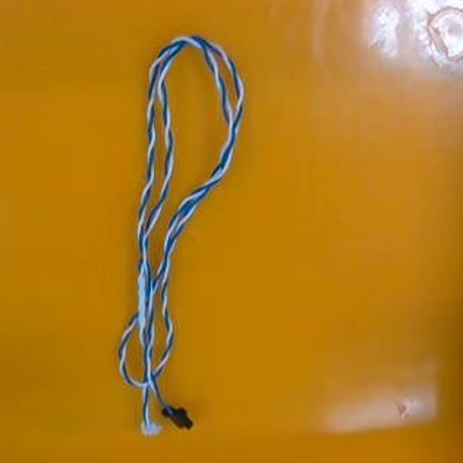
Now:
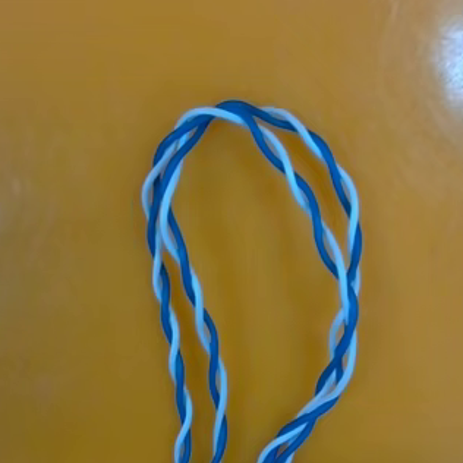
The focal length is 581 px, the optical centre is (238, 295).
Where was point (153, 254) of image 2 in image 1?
[149, 99]
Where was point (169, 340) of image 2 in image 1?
[149, 141]
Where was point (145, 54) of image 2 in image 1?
[162, 5]
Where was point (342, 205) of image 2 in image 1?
[236, 93]
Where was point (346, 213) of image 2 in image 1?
[237, 97]
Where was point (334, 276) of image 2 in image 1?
[227, 124]
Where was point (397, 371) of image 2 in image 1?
[248, 175]
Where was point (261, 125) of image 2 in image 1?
[208, 51]
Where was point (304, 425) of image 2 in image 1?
[203, 191]
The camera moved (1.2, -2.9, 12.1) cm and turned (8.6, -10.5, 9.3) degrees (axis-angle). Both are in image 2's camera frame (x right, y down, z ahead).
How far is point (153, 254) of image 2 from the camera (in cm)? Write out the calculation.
In image 1: (149, 99)
Lens distortion: small
With the camera's turn undone = (149, 99) rotated by (-8.6, 10.5, -9.3) degrees = (235, 202)
Disparity in x = 235 − 153 = 82 px
Pixels from centre = 235 − 238 = -3 px
Depth = (focal length × move right − pixels from centre × move ahead) ÷ disparity = (581 × 1.2 − (-3) × 12.1) ÷ 82 = (697.2 − (-36.3)) ÷ 82 = 733.5 ÷ 82 = 8.9 cm
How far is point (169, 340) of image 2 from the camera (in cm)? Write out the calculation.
In image 1: (149, 141)
Lens distortion: small
With the camera's turn undone = (149, 141) rotated by (-8.6, 10.5, -9.3) degrees = (241, 240)
Disparity in y = 240 − 340 = -100 px
Pixels from centre = 240 − 295 = -55 px
Depth = (focal length × move down − pixels from centre × move ahead) ÷ disparity = (581 × (-2.9) − (-55) × 12.1) ÷ (-100) = (-1684.9 − (-665.5)) ÷ (-100) = -1019.4 ÷ (-100) = 10.2 cm
